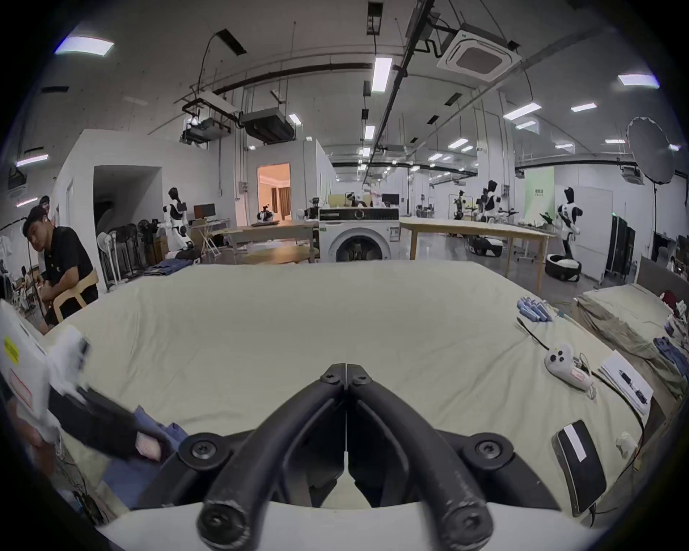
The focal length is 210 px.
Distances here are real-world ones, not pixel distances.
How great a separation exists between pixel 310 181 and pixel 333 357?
20.804 ft

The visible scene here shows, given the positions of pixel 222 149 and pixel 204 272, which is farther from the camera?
pixel 222 149

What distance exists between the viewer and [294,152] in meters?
5.54

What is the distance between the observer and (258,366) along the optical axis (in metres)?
0.34

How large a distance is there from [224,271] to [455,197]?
727.0 centimetres

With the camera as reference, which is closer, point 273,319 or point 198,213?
point 273,319

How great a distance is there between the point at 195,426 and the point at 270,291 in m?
0.53

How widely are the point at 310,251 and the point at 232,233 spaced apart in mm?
687

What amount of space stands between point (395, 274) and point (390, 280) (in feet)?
0.27

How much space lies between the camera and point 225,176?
5042mm

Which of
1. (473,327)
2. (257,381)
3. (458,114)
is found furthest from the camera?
(458,114)

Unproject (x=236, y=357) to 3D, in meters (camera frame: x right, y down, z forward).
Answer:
(-0.216, 0.163, 0.353)

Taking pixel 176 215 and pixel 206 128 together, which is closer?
pixel 176 215

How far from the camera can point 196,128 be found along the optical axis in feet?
11.52

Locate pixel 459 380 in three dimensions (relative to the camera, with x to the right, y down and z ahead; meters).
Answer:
(0.196, 0.178, 0.285)

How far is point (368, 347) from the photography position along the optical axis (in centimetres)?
39.7

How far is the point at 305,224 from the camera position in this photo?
1466 mm

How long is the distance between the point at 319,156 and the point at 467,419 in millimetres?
7156

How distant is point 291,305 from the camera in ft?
1.92

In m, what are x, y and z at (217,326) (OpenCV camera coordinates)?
(-0.329, 0.131, 0.459)

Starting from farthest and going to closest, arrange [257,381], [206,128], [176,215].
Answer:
[206,128] → [176,215] → [257,381]

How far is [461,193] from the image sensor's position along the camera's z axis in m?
5.40

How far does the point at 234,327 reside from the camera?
18.04 inches
